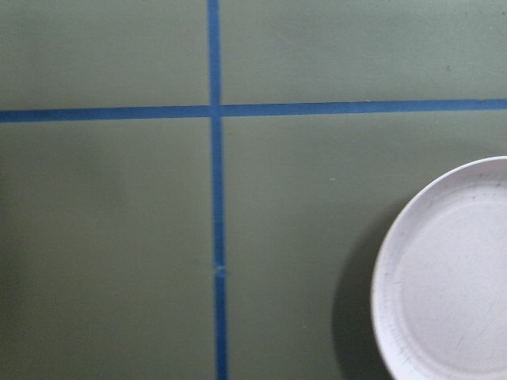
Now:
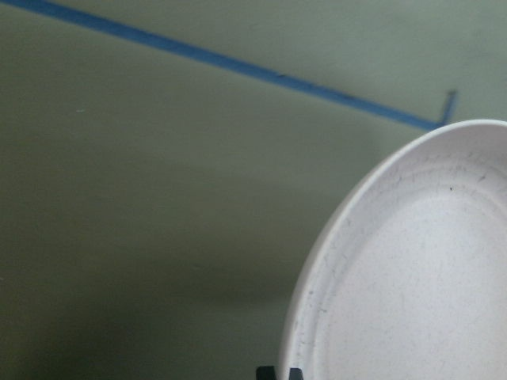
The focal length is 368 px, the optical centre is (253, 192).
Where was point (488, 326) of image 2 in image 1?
out of view
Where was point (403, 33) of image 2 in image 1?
out of view
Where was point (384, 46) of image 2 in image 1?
out of view
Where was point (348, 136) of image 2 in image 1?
out of view
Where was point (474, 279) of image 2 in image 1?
out of view
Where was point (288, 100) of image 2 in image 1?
out of view
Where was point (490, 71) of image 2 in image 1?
out of view
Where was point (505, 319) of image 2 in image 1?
out of view
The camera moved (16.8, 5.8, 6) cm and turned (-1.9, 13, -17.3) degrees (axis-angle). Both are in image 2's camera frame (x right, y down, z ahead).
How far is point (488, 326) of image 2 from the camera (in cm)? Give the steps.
Same point in image 1: out of view, so can't triangulate
Estimated depth: about 22.4 cm
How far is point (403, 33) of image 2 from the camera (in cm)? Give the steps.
Same point in image 1: out of view, so can't triangulate
Estimated depth: about 34.8 cm
